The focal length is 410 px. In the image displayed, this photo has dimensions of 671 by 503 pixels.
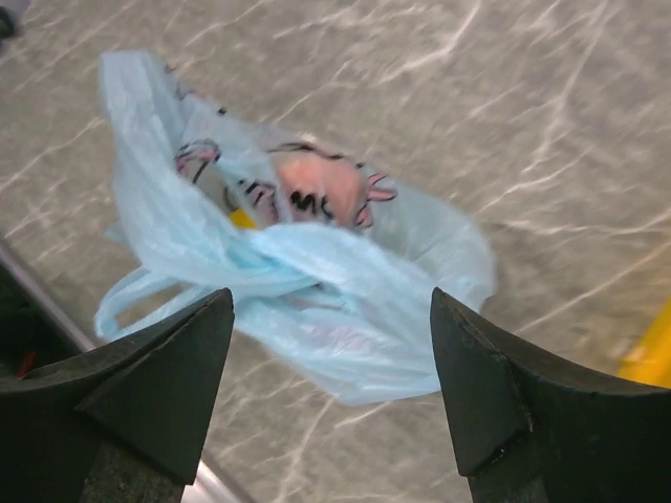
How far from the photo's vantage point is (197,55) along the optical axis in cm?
44.2

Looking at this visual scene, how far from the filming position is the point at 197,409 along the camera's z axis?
0.115 m

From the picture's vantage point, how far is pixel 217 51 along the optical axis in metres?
0.437

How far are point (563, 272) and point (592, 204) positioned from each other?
0.205ft

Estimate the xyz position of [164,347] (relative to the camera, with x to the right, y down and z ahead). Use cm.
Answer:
(-4.1, 2.3, 9.4)

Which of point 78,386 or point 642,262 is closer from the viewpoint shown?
point 78,386

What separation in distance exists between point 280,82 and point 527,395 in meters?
0.410

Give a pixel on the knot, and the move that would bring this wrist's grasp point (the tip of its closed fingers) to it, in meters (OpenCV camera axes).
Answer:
(255, 255), offset (-0.047, -0.015, 0.094)

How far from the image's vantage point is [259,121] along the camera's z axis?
16.44 inches

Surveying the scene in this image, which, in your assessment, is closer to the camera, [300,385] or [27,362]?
[300,385]

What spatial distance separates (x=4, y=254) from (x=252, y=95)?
34.4 cm

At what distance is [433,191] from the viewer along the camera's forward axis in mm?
372

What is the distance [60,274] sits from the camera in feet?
1.486

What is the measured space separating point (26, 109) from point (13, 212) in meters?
0.125

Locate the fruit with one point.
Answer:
(315, 186)

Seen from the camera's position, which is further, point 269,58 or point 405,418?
point 269,58

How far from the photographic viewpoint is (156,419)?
9.1 centimetres

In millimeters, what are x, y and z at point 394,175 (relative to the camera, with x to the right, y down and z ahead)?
(47, -68, 381)

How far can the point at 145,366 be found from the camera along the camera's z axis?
8.6cm
